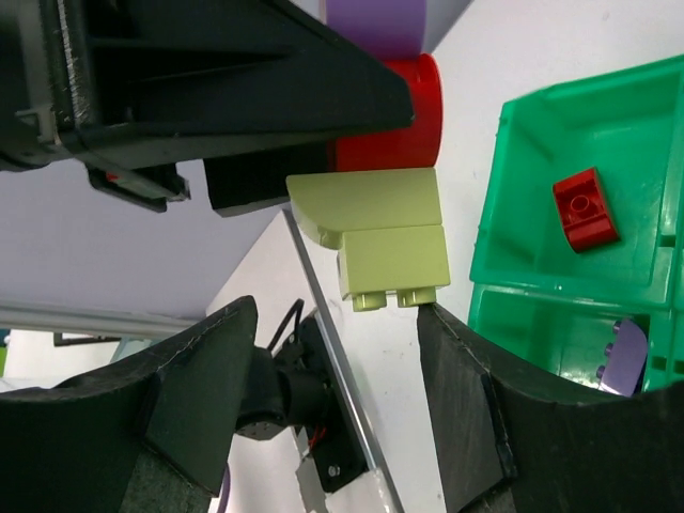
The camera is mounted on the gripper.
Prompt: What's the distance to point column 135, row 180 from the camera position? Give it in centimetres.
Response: The distance from the camera to point column 135, row 180 is 12.3 cm.

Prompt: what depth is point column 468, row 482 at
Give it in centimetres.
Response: Judging by eye, point column 468, row 482 is 8.1 cm from the camera.

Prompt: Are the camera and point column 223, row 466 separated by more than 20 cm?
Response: no

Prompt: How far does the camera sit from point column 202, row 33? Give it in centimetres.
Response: The estimated depth of point column 202, row 33 from the camera is 10.9 cm.

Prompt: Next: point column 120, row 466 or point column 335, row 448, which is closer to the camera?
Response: Of point column 120, row 466 and point column 335, row 448, the one in front from the camera's view is point column 120, row 466.

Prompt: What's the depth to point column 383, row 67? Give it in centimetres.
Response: Relative to the camera, point column 383, row 67 sits at a depth of 11.4 cm.

